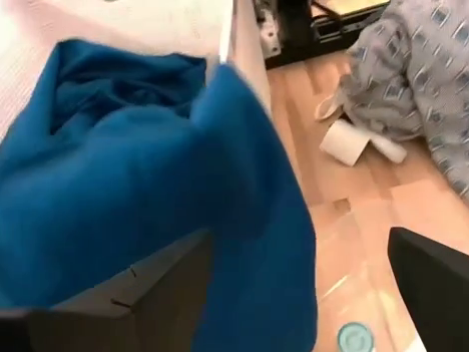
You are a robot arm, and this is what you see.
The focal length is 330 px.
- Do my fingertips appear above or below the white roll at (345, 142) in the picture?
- Below.
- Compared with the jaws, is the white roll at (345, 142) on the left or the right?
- Right.
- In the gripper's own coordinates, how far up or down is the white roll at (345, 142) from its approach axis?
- Down by 2.7cm.
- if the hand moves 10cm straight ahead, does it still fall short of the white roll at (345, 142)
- Yes.
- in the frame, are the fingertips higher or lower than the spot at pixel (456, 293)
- Higher.
